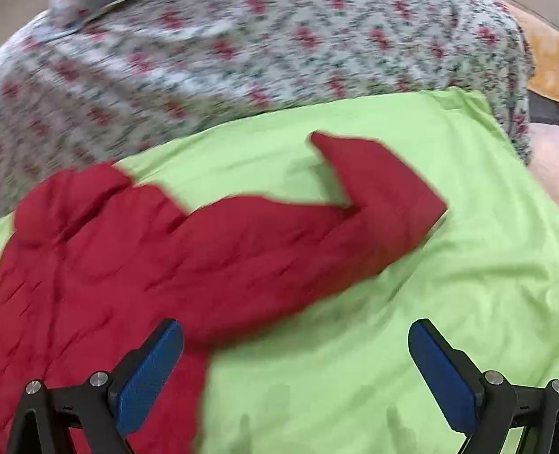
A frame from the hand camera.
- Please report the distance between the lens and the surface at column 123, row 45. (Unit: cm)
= 33.4
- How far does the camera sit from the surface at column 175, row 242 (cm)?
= 21.3
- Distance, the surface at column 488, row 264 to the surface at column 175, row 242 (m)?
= 0.249
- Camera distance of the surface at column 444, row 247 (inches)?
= 7.3
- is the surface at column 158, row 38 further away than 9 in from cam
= Yes
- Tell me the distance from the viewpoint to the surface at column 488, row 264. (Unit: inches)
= 6.4
